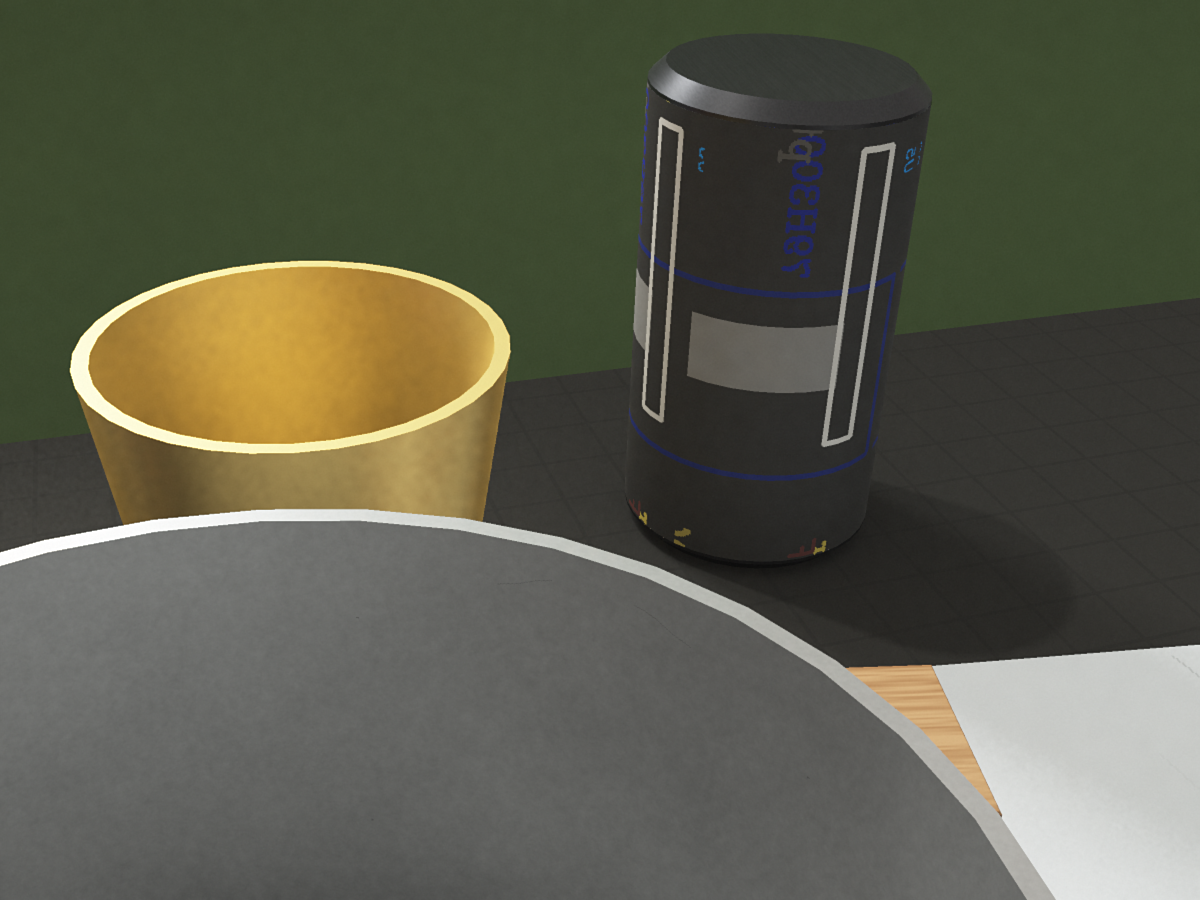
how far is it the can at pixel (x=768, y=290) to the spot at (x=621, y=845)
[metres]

approximately 0.144 m

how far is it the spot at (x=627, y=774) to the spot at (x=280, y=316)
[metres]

approximately 0.141 m

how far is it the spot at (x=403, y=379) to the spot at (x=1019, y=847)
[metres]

approximately 0.187 m

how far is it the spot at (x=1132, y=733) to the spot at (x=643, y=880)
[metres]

approximately 0.146 m

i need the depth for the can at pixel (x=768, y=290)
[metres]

approximately 0.316 m

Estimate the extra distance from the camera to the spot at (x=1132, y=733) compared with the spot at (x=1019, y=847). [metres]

approximately 0.159 m

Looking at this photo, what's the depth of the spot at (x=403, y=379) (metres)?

approximately 0.304 m

